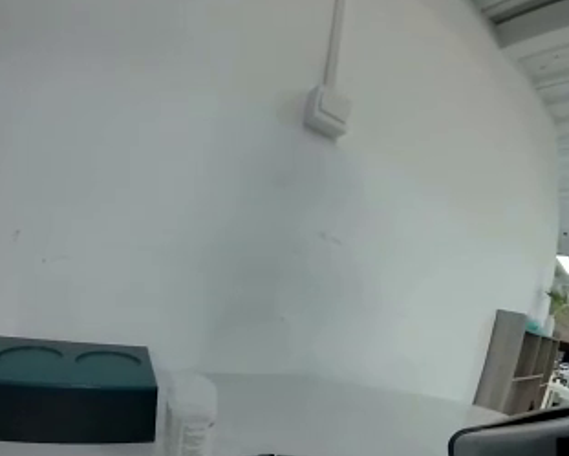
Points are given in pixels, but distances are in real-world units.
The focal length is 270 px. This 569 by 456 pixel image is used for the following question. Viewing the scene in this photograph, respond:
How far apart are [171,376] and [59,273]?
0.261m

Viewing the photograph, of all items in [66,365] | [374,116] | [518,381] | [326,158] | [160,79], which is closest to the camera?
[66,365]

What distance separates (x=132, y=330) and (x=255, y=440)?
0.290m

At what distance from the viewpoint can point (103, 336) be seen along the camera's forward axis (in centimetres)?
39.4

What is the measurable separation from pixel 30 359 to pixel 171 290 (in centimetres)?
25.7

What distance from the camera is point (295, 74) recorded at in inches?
24.28

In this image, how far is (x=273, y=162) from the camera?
571 millimetres

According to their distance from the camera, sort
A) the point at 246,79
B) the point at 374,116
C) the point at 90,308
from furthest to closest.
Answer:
the point at 374,116 > the point at 246,79 > the point at 90,308

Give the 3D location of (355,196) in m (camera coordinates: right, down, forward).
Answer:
(0.164, -0.075, 0.656)

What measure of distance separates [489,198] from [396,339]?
0.701 metres

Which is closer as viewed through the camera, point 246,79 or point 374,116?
point 246,79

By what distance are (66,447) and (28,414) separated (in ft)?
0.171

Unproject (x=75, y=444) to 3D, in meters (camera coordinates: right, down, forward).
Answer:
(-0.220, 0.202, 0.181)

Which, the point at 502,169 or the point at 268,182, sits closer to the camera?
the point at 268,182

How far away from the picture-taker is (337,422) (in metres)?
0.356

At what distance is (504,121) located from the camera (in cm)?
111.3

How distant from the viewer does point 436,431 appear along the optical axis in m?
0.366

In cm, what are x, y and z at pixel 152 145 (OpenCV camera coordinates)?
(-22.3, -15.2, 47.3)

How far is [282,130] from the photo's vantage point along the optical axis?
23.13 inches

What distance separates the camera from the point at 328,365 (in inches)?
22.93

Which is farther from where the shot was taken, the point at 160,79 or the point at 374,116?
the point at 374,116

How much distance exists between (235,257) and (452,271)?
708mm

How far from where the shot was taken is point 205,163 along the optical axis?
1.678 ft
